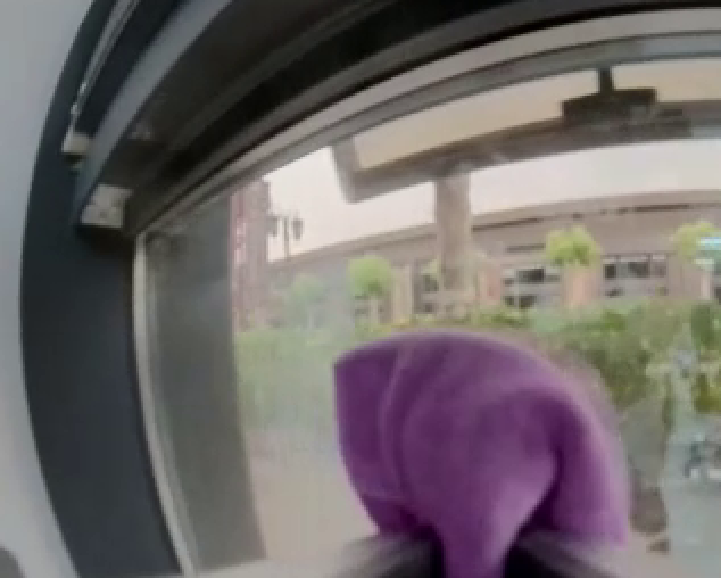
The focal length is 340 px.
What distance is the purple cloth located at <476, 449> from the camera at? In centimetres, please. ~6.2 centimetres.
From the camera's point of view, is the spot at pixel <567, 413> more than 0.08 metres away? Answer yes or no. No.
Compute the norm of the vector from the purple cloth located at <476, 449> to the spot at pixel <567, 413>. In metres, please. ~0.021 metres.
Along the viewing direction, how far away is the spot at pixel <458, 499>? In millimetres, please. ~60 millimetres.
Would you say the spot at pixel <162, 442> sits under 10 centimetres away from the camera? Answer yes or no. No.
